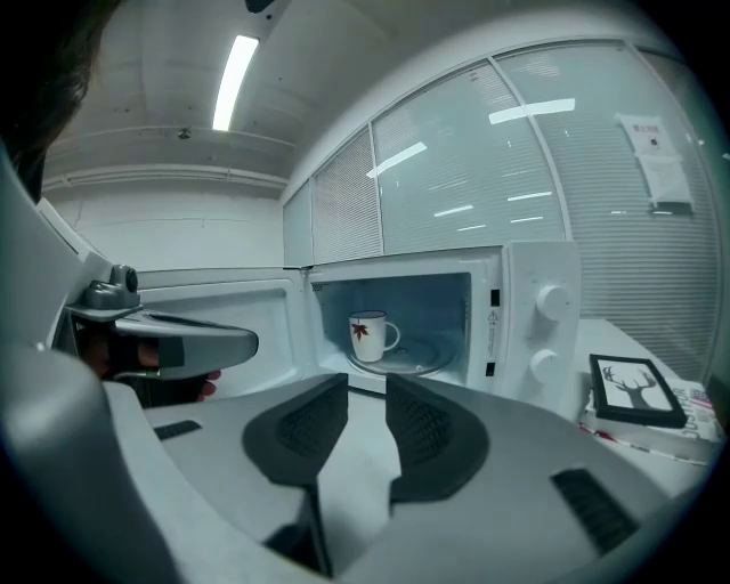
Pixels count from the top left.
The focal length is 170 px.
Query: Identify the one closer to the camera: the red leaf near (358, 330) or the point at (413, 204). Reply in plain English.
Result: Of the red leaf near (358, 330) and the point at (413, 204), the lower depth value goes to the red leaf near (358, 330).
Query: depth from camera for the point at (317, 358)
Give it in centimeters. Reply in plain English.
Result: In this image, the depth of the point at (317, 358) is roughly 33.9 cm.
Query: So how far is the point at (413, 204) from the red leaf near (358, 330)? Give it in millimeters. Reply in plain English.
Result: The real-world distance between the point at (413, 204) and the red leaf near (358, 330) is approximately 984 mm.
